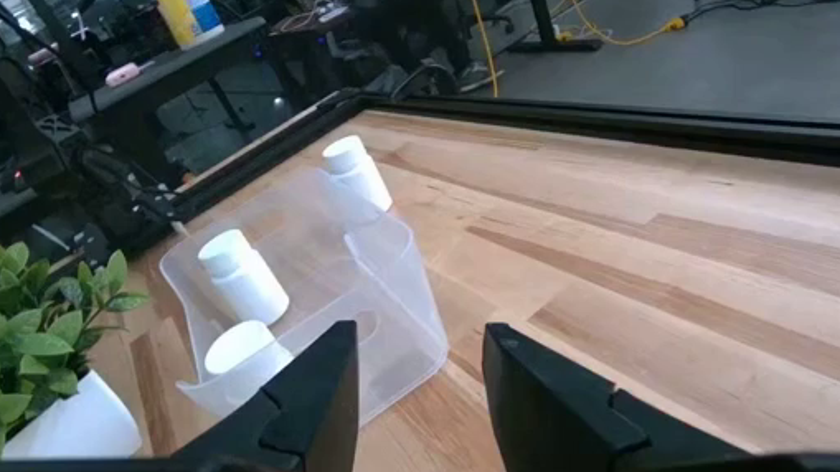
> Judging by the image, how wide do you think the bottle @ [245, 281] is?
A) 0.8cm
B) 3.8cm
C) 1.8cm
B
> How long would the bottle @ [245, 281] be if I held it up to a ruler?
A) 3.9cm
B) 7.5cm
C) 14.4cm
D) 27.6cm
B
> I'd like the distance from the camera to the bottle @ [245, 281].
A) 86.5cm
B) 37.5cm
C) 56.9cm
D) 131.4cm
B
